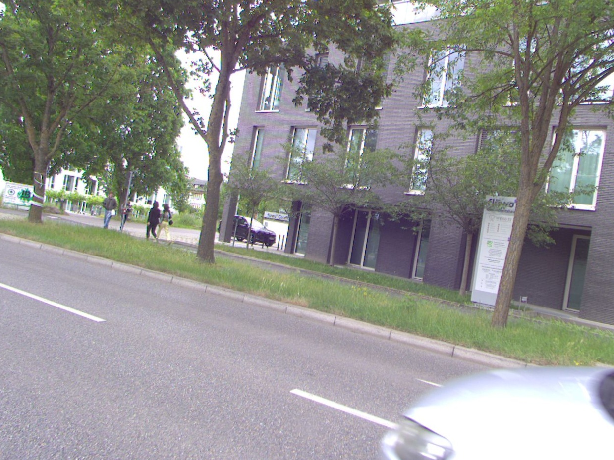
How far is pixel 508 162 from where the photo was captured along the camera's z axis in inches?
574

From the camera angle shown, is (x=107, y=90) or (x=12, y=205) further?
(x=12, y=205)

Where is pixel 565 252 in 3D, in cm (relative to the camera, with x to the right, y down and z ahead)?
(931, 78, 1692)

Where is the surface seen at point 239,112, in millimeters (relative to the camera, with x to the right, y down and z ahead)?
(-3613, -6116, 26929)

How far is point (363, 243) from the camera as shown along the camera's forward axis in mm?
22799

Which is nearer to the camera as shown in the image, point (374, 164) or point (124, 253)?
point (124, 253)

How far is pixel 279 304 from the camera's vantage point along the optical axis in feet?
28.2

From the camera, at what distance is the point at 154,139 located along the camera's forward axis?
120 ft

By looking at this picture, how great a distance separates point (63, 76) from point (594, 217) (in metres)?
20.0

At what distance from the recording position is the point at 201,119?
494 inches

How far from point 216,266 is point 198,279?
2674mm

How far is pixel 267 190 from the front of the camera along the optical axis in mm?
19508

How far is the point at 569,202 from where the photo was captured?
46.8 feet

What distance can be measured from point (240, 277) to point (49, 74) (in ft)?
38.8

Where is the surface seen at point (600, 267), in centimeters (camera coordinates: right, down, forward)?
(939, 115, 1496)

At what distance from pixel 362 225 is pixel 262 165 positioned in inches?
226

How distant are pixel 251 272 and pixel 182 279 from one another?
87.0 inches

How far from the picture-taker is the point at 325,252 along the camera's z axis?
2222 cm

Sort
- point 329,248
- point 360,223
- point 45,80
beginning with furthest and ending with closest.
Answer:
point 360,223 > point 329,248 > point 45,80

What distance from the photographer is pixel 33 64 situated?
16967mm

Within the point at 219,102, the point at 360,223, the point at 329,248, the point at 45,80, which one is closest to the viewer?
the point at 219,102

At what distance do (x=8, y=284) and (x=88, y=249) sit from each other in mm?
4933

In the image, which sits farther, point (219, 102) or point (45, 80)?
point (45, 80)
